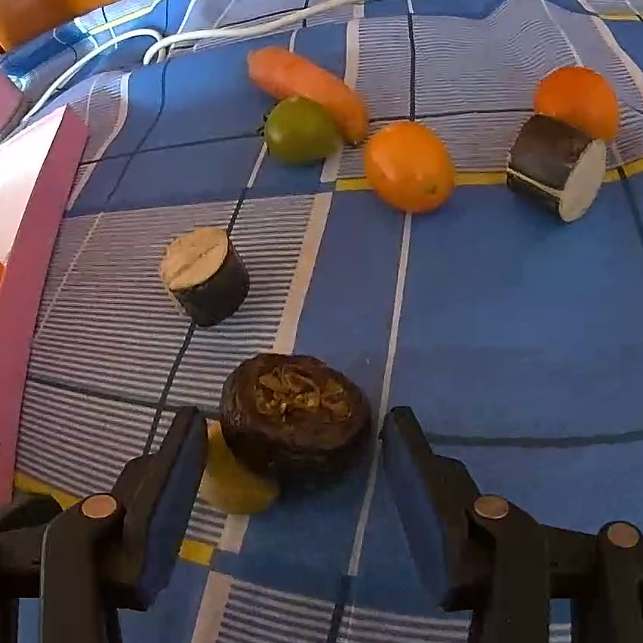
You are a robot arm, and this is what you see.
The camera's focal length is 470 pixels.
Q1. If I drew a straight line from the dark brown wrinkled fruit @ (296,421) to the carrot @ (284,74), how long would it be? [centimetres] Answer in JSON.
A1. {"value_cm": 19.6}

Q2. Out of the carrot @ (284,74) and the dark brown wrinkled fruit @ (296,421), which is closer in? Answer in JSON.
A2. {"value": "dark brown wrinkled fruit"}

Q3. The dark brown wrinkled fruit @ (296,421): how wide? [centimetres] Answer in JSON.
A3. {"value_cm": 3.8}

